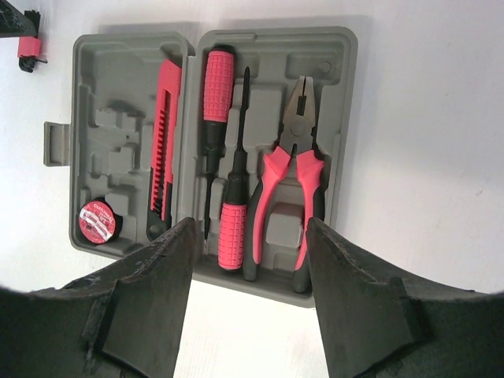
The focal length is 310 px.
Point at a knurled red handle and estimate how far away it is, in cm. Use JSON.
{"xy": [231, 232], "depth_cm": 24.3}
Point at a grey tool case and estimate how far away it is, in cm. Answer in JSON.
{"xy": [105, 147], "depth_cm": 29.6}
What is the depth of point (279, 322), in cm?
26.4
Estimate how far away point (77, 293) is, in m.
0.062
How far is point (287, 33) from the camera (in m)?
0.217
